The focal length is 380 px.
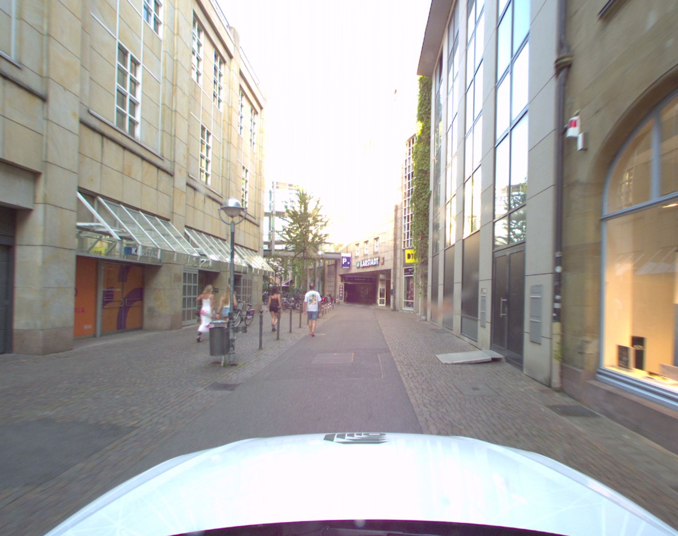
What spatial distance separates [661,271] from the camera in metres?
5.41

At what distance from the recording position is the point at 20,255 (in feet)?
27.6

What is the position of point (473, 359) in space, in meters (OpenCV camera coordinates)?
(2.84, 1.90, 7.79)

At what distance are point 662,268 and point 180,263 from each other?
13670 millimetres

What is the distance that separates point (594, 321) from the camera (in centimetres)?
512

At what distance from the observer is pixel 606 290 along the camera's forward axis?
5205 mm

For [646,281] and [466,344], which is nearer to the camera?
[646,281]

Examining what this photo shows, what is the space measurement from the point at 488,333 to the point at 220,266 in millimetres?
10590

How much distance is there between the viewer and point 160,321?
533 inches

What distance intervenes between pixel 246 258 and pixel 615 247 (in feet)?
63.9

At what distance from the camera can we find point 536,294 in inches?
248

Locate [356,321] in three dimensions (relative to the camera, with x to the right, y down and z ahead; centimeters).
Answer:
(92, 266, 1871)

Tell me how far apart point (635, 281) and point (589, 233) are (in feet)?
3.71

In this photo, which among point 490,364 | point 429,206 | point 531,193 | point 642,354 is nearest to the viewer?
point 642,354

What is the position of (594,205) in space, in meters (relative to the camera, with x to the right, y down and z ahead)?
(3.56, -0.85, 5.21)

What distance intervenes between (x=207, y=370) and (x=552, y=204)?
6813 mm

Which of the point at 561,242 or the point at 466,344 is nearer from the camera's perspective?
the point at 561,242

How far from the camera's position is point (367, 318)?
21.1 m

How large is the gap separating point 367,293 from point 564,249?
139ft

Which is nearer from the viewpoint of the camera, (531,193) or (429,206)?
(531,193)

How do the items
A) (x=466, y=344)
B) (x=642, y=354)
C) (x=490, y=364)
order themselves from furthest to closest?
(x=466, y=344)
(x=490, y=364)
(x=642, y=354)

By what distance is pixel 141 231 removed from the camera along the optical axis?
1063 centimetres

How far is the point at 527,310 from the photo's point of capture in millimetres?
6645
